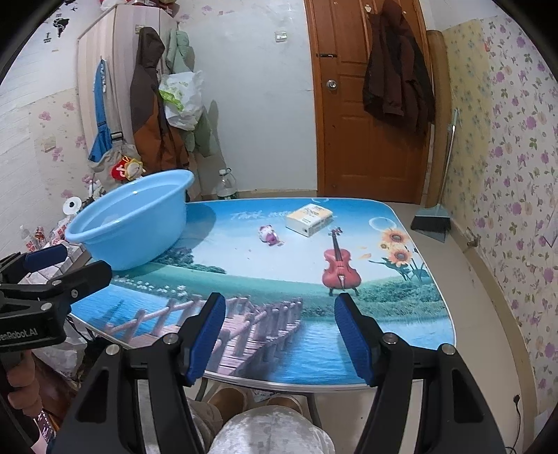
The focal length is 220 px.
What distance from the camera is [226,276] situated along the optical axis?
254 millimetres

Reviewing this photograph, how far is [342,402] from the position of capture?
20.53 inches

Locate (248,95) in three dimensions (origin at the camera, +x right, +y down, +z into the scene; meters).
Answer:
(-0.225, -1.025, 1.265)

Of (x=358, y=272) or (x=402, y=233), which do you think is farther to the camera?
(x=402, y=233)

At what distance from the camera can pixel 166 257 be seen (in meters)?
0.295

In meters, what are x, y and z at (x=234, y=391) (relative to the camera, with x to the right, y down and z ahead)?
(-0.142, 0.482, 0.544)

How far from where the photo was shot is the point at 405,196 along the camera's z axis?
1.519 meters

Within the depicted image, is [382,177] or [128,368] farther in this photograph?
[382,177]

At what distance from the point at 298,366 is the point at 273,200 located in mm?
336

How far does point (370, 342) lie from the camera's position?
0.234 feet

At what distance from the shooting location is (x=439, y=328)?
157 mm

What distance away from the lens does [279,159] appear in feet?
5.048

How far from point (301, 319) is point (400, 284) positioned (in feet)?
0.410

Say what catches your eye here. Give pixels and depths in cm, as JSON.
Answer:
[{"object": "picture-printed table", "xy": [272, 335], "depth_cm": 18.2}, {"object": "yellow-white box", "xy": [309, 218], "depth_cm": 31.5}, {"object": "dustpan", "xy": [431, 218], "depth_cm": 114.0}, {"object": "light blue basin", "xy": [119, 241], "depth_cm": 21.9}]

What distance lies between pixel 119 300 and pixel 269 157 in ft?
4.910

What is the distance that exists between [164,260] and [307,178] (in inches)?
57.20

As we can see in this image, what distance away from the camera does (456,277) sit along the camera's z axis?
85.2cm

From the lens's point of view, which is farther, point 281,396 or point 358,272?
point 281,396
